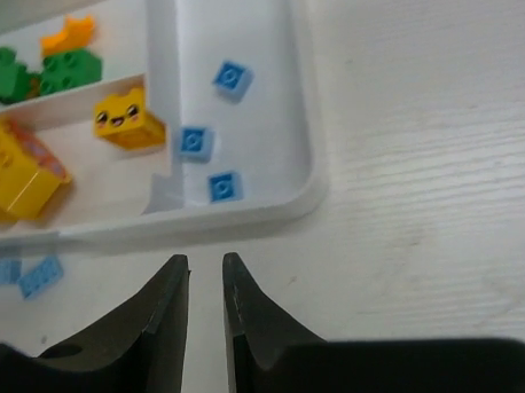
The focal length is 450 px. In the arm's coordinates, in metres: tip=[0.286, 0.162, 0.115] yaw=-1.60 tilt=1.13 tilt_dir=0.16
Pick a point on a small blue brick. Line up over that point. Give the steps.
Small blue brick: at (225, 185)
Spot straight below the gripper: (277, 277)
Offset right in the image ~ -0.023 m
Offset up in the image ~ 0.048 m
Image right, in the arm's axes = (cos(yaw), sin(yaw)) = (cos(-1.60), sin(-1.60)) = (-0.029, -1.000)
Image up, in the arm's axes = (-sin(yaw), cos(yaw)) = (1.000, -0.029)
Move = offset right * image right + offset up * image up = -0.023 * (-0.029, -1.000) + 0.048 * (1.000, -0.029) = (0.049, 0.022) m
New position = tip + move = (0.286, 0.162) + (0.049, 0.022) = (0.335, 0.184) m
Length of the move = sqrt(0.049**2 + 0.022**2) = 0.054 m
Lined up to begin with (within 0.02 m)? 0.054 >= 0.02, so no
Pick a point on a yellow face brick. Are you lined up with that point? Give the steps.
Yellow face brick: at (125, 124)
Spot straight below the gripper: (277, 277)
Offset right in the image ~ -0.067 m
Offset up in the image ~ 0.079 m
Image right, in the arm's axes = (cos(yaw), sin(yaw)) = (cos(-1.60), sin(-1.60)) = (-0.029, -1.000)
Image up, in the arm's axes = (-sin(yaw), cos(yaw)) = (1.000, -0.029)
Move = offset right * image right + offset up * image up = -0.067 * (-0.029, -1.000) + 0.079 * (1.000, -0.029) = (0.081, 0.065) m
New position = tip + move = (0.286, 0.162) + (0.081, 0.065) = (0.367, 0.227) m
Length of the move = sqrt(0.081**2 + 0.065**2) = 0.104 m
Lined up (within 0.02 m)? 0.104 >= 0.02, so no
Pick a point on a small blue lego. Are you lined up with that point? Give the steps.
Small blue lego: at (233, 81)
Spot straight below the gripper: (277, 277)
Offset right in the image ~ -0.016 m
Offset up in the image ~ 0.105 m
Image right, in the arm's axes = (cos(yaw), sin(yaw)) = (cos(-1.60), sin(-1.60)) = (-0.029, -1.000)
Image up, in the arm's axes = (-sin(yaw), cos(yaw)) = (1.000, -0.029)
Move = offset right * image right + offset up * image up = -0.016 * (-0.029, -1.000) + 0.105 * (1.000, -0.029) = (0.105, 0.013) m
New position = tip + move = (0.286, 0.162) + (0.105, 0.013) = (0.391, 0.175) m
Length of the move = sqrt(0.105**2 + 0.013**2) = 0.106 m
Lined up (within 0.02 m)? 0.106 >= 0.02, so no
